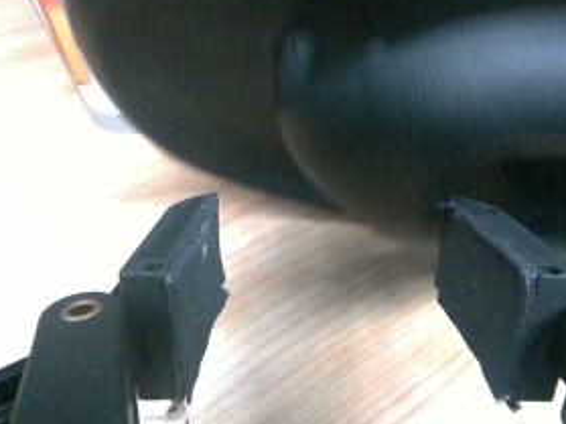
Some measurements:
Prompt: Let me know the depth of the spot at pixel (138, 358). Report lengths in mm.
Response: approximately 74mm

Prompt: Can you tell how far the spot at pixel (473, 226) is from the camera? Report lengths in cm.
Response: approximately 8.6cm

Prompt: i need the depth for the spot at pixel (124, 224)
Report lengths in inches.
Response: approximately 7.1in

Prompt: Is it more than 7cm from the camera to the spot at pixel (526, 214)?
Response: yes

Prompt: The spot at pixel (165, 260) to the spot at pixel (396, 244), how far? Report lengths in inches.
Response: approximately 4.9in

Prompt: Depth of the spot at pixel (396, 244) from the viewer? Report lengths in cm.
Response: approximately 18.0cm

